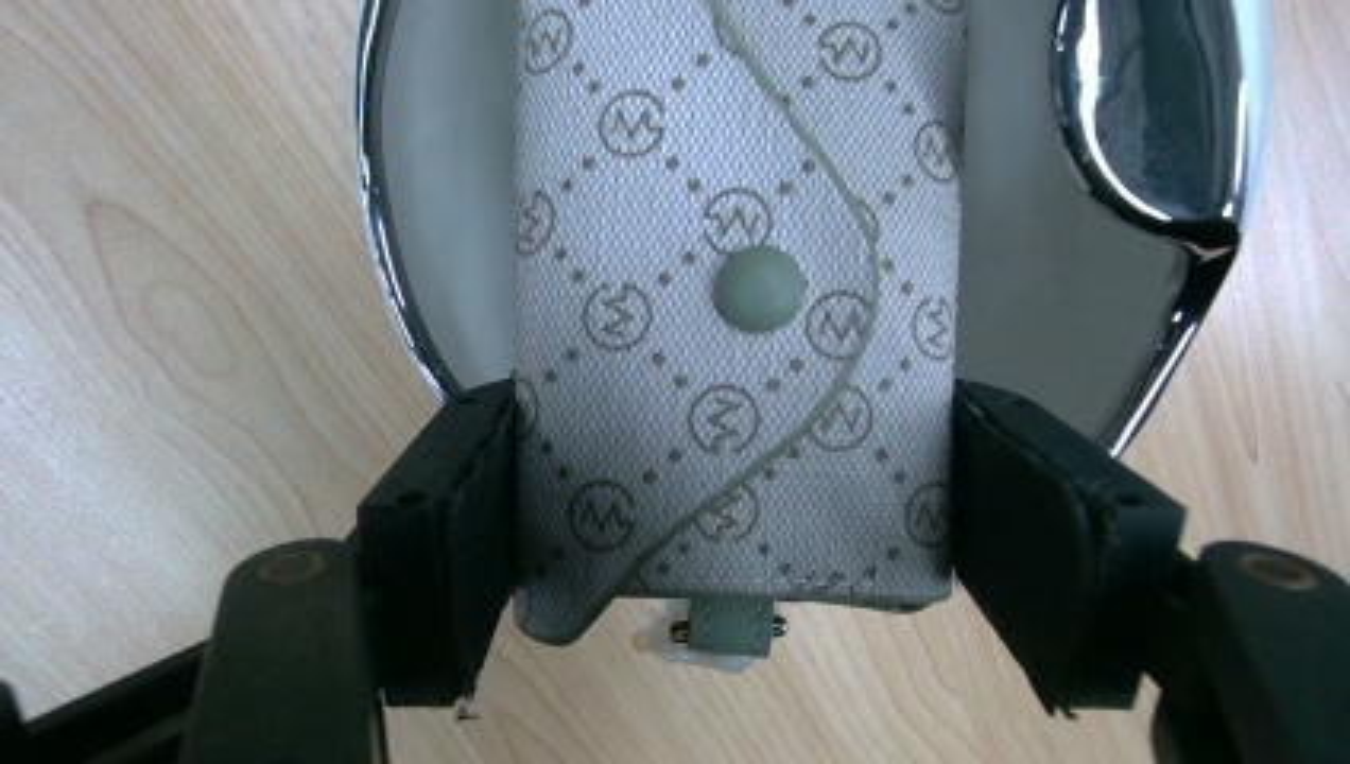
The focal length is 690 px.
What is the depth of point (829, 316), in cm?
8.0
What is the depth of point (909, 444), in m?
0.081
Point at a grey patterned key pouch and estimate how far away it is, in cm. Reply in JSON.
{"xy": [737, 128], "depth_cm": 8.0}
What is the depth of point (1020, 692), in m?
0.260
